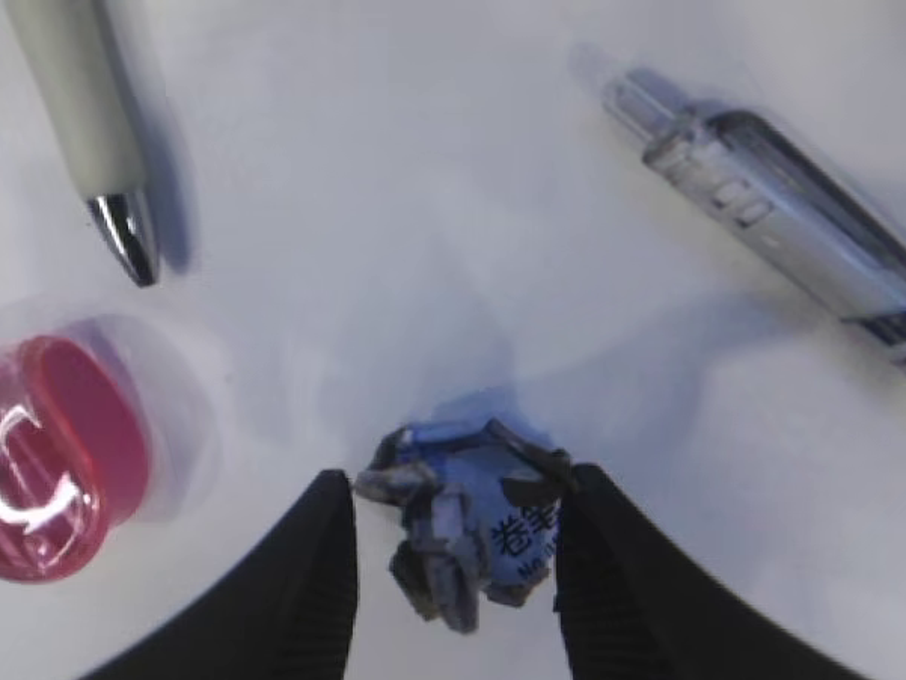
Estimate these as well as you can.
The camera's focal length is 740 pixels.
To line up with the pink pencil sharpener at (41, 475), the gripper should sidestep left.
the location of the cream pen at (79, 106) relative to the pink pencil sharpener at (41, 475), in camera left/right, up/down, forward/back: 1 centimeter right, 6 centimeters up and 1 centimeter back
